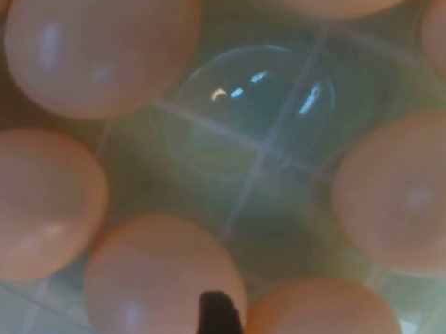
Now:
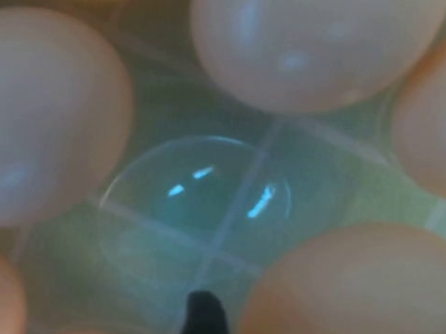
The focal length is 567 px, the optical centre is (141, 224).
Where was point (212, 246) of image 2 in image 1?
[265, 142]
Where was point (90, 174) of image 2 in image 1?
[165, 71]
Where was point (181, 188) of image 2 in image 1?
[240, 91]
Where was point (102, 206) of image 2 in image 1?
[171, 110]
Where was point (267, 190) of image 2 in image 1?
[314, 92]
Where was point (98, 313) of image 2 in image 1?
[167, 203]
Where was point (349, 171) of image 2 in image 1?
[388, 73]
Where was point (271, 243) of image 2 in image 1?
[317, 139]
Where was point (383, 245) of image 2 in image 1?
[411, 125]
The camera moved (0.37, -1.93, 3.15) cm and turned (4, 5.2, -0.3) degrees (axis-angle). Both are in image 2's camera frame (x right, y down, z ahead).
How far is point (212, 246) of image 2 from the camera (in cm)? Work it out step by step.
Same point in image 1: (265, 142)
Lens distortion: small
With the camera's turn undone = (265, 142) rotated by (-4, -5.2, 0.3) degrees = (212, 184)
Shift in y = 184 − 246 = -62 px
Pixels from centre = 184 − 224 = -40 px
Depth = (focal length × move down − pixels from centre × move ahead) / shift = (567 × (-1.93) − (-40) × 3.15) / (-62) = (-1094.31 − (-126)) / (-62) = -968.31 / (-62) = 15.6 cm
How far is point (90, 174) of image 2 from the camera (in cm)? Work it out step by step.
Same point in image 1: (165, 71)
Lens distortion: small
With the camera's turn undone = (165, 71) rotated by (-4, -5.2, 0.3) degrees = (114, 113)
Shift in y = 113 − 174 = -61 px
Pixels from centre = 113 − 224 = -111 px
Depth = (focal length × move down − pixels from centre × move ahead) / shift = (567 × (-1.93) − (-111) × 3.15) / (-61) = (-1094.31 − (-349.65)) / (-61) = -744.66 / (-61) = 12.2 cm
